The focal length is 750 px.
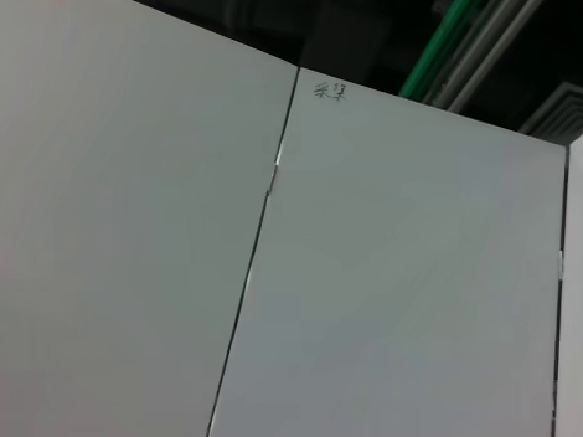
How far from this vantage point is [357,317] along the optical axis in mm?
864

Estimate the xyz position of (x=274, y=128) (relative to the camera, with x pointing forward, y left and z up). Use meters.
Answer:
(0.927, 0.020, 0.110)

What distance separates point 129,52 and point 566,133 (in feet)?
7.767

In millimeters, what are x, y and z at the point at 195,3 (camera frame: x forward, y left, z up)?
(2475, 310, 695)

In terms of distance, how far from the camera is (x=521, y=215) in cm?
97.1

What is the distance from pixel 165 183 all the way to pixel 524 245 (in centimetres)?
45.6

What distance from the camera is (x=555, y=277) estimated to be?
0.948 m

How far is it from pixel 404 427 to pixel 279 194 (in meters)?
0.305

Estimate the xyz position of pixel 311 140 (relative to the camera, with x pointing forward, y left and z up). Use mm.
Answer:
(933, -25, 96)

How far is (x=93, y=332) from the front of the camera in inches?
31.19

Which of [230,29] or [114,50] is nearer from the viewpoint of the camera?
[114,50]

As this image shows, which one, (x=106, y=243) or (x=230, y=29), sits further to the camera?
(x=230, y=29)

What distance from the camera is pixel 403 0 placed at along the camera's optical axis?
232.1 centimetres

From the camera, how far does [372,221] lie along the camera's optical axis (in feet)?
2.996

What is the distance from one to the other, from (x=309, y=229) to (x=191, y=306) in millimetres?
169

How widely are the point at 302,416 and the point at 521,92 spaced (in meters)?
2.148

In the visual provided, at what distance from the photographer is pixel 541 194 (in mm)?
992

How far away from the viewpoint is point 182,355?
2.638 feet

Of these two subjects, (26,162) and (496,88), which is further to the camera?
(496,88)

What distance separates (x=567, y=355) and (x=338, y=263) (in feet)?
0.976

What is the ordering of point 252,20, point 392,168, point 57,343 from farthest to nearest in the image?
point 252,20 → point 392,168 → point 57,343

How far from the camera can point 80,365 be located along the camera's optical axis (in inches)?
30.64

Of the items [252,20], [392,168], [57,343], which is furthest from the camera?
[252,20]
